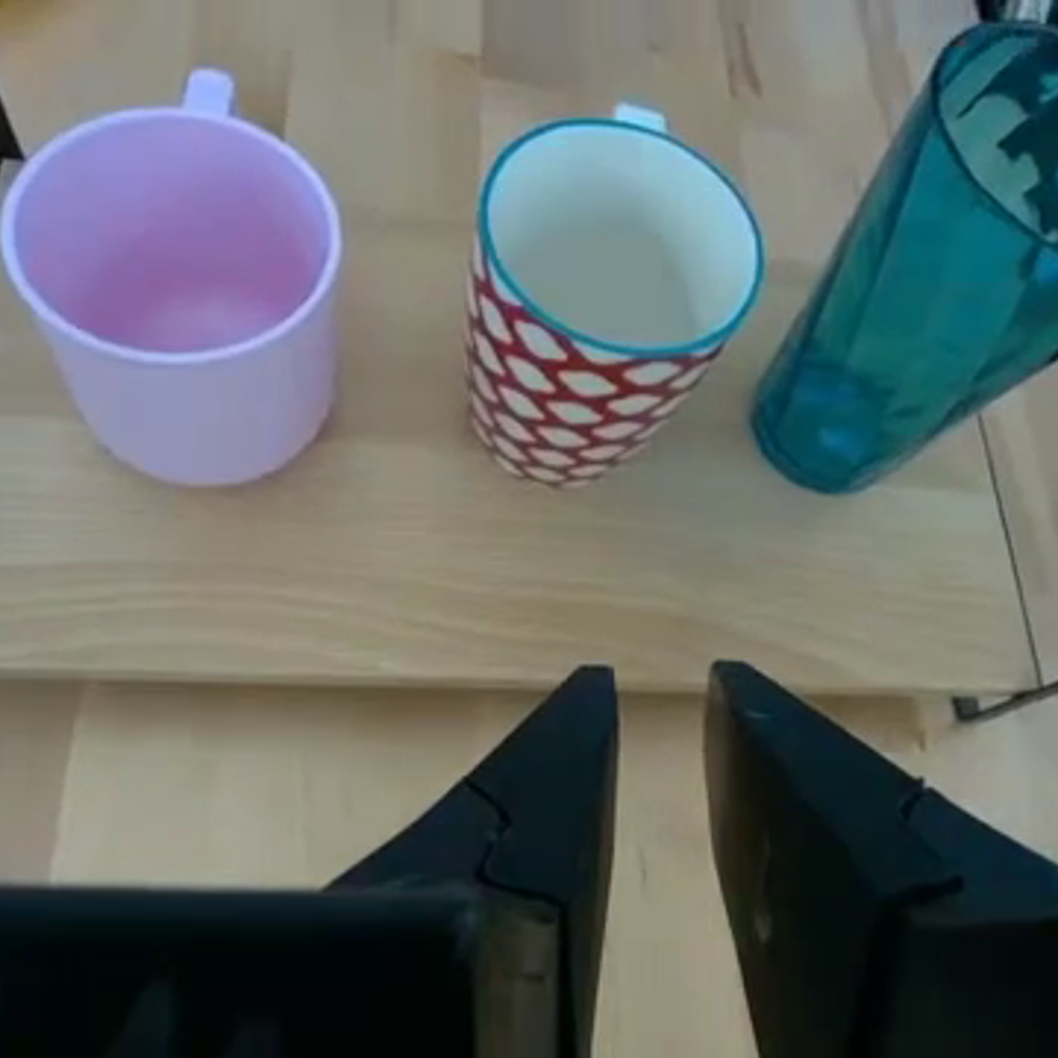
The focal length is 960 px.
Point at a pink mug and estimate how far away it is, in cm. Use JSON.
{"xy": [189, 280], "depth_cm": 32.2}
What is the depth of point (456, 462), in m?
0.350
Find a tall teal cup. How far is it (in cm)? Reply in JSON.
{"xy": [947, 265], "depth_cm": 26.6}
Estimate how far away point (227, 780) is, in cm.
32.7
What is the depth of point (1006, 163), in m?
0.303
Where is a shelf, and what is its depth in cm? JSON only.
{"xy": [454, 589], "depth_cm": 32.9}
